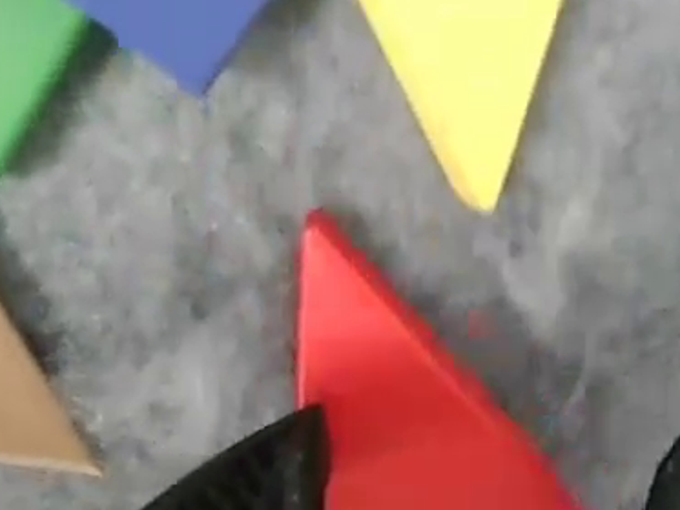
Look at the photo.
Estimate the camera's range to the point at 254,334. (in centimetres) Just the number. 11.4
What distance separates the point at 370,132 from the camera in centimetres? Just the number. 10.5
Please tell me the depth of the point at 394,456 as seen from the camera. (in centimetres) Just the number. 11.2
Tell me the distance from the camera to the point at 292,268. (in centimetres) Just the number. 11.1
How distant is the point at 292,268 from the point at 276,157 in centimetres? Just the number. 1.5
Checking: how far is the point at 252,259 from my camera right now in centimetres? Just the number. 11.1
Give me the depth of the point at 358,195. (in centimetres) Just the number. 10.8
